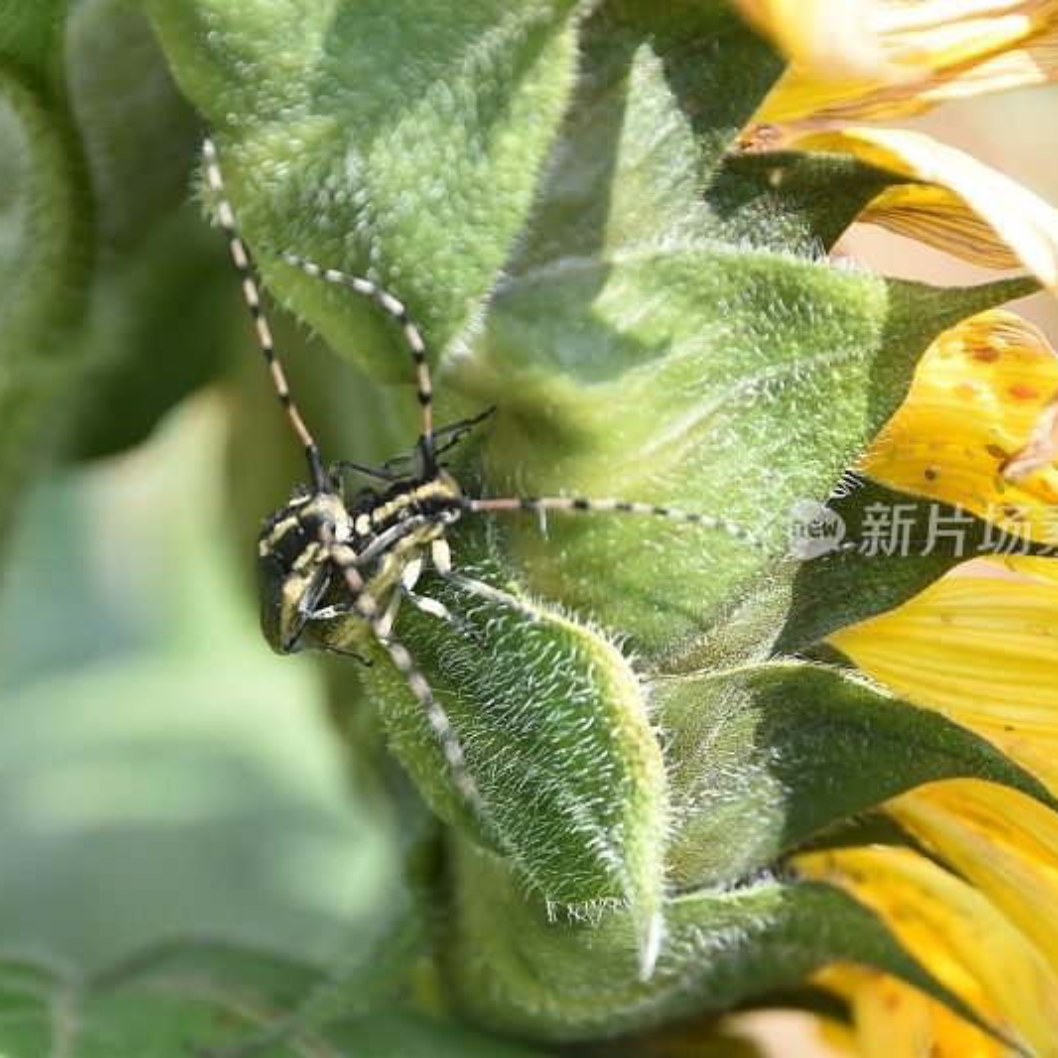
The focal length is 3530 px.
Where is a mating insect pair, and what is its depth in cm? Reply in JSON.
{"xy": [382, 521], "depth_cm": 21.7}
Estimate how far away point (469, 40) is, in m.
0.20
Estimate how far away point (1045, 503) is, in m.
0.21
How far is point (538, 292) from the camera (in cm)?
20.3
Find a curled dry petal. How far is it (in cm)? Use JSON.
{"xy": [1039, 253], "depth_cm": 19.7}
